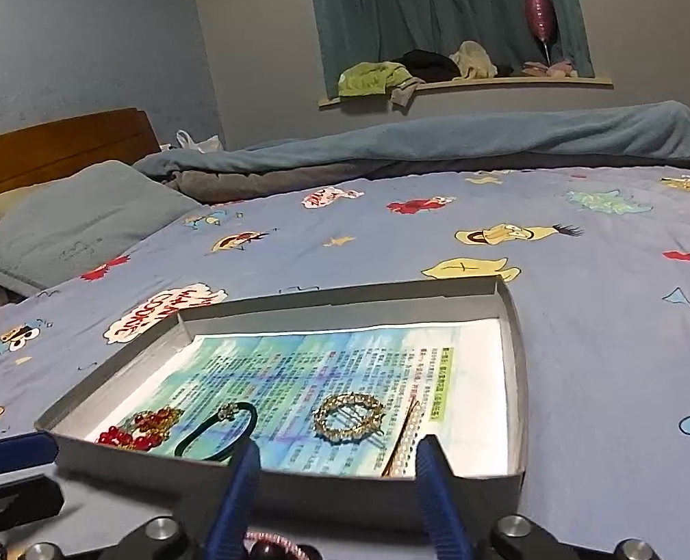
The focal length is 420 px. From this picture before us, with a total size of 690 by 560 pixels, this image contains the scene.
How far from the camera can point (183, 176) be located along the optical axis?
135.4 centimetres

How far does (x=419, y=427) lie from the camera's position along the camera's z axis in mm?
204

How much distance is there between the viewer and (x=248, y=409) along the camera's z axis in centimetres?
25.2

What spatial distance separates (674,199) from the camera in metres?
0.536

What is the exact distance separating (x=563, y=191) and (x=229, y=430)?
2.255 feet

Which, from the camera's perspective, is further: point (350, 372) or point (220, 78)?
point (220, 78)

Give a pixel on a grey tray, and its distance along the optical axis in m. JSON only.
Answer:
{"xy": [285, 489], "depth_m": 0.148}

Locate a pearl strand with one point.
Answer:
[404, 445]

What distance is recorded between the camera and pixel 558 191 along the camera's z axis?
678 millimetres

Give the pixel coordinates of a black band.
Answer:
(216, 431)

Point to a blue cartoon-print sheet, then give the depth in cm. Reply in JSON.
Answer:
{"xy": [647, 322], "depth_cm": 24.1}

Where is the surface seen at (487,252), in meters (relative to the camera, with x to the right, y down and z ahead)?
(0.156, -0.033, 0.445)

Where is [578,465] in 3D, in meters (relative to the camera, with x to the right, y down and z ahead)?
(0.105, 0.077, 0.152)

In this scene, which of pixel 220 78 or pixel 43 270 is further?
pixel 220 78

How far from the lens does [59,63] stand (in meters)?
1.317

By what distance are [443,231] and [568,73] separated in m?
2.022

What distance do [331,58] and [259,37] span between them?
0.462 meters

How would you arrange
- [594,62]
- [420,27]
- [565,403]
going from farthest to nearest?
[420,27] → [594,62] → [565,403]

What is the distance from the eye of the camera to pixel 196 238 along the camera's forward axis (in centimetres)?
87.2

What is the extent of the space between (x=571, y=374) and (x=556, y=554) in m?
0.180

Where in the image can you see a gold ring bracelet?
(350, 414)

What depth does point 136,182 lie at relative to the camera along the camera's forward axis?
1.229 m
